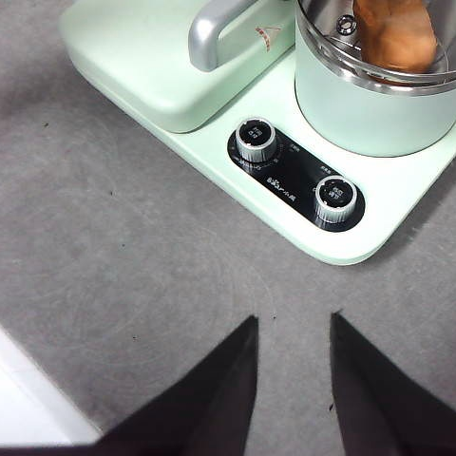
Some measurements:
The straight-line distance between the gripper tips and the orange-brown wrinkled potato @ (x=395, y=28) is 0.274 metres.
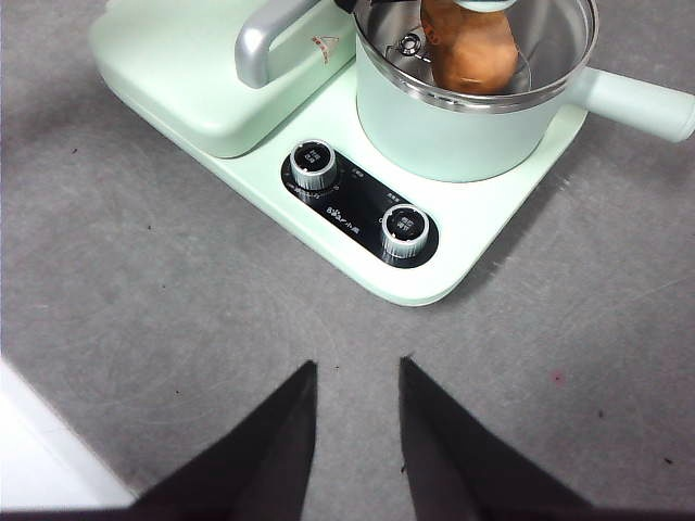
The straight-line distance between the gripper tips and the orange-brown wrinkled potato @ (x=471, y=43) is 0.271 metres.
